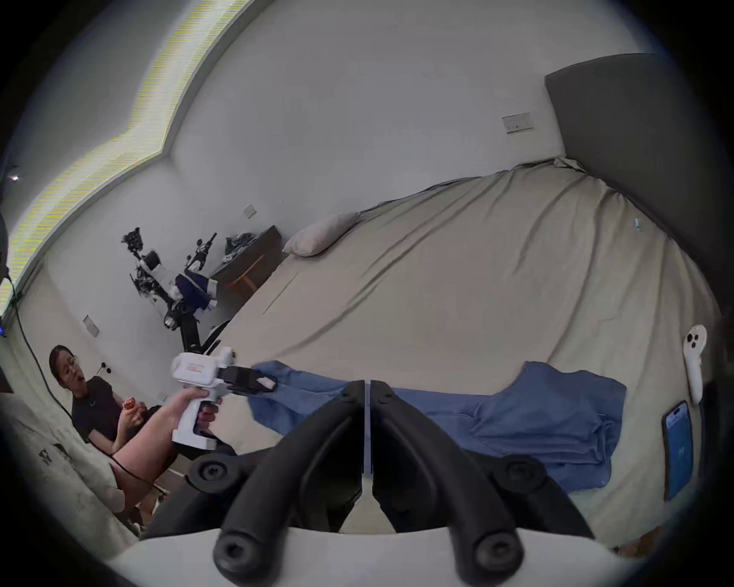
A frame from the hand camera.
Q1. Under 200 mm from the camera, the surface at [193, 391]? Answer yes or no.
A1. no

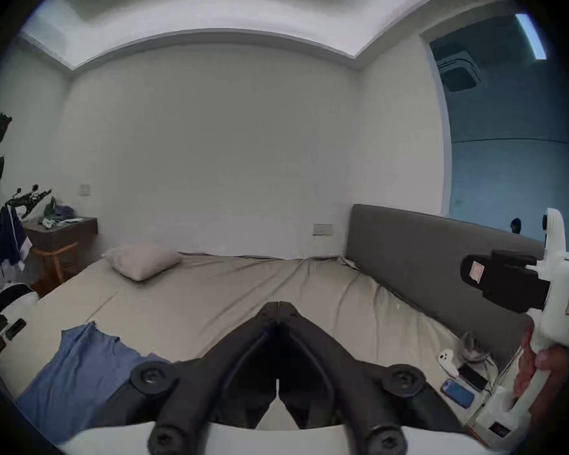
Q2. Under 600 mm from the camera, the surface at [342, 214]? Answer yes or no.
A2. no

